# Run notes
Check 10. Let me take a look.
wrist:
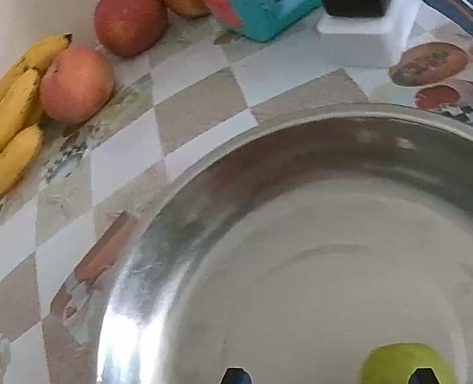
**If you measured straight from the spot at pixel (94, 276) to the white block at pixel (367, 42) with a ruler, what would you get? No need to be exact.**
approximately 223 mm

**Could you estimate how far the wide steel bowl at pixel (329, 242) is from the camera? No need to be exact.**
approximately 189 mm

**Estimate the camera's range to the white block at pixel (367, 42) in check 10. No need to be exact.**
approximately 225 mm

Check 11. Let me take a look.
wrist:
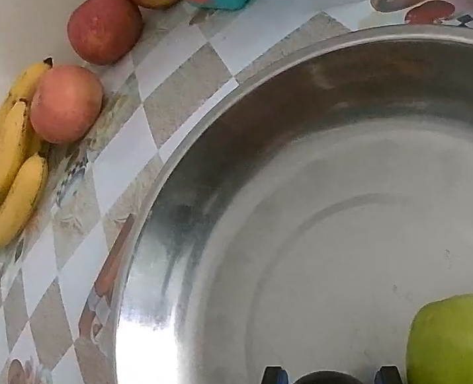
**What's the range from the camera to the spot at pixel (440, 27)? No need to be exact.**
approximately 129 mm

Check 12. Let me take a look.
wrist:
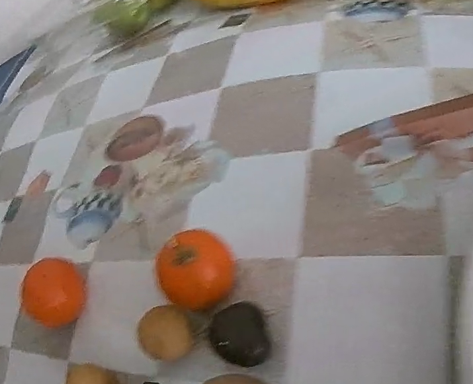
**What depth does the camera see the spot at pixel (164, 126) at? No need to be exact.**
approximately 275 mm

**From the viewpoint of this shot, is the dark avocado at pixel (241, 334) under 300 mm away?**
yep

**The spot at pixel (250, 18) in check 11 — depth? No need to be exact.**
approximately 260 mm

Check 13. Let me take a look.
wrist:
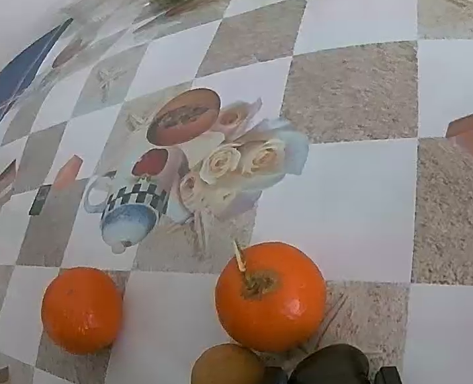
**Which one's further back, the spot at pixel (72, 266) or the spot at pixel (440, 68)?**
the spot at pixel (72, 266)

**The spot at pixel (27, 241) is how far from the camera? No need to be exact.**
approximately 266 mm

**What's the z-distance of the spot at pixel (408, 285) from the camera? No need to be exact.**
approximately 124 mm

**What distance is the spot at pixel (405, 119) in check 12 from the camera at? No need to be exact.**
approximately 198 mm

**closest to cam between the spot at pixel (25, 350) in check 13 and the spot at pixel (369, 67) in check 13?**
the spot at pixel (369, 67) in check 13

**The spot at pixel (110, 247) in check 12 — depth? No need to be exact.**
approximately 236 mm

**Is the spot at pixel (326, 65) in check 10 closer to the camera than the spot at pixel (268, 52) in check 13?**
nope

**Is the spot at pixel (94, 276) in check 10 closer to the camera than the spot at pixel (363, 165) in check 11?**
nope

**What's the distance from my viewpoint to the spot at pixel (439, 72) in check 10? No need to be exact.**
approximately 217 mm

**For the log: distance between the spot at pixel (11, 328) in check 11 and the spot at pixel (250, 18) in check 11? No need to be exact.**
approximately 344 mm

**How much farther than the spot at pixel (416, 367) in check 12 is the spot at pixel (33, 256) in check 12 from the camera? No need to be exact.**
approximately 136 mm

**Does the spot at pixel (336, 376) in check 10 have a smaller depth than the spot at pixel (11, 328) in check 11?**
yep

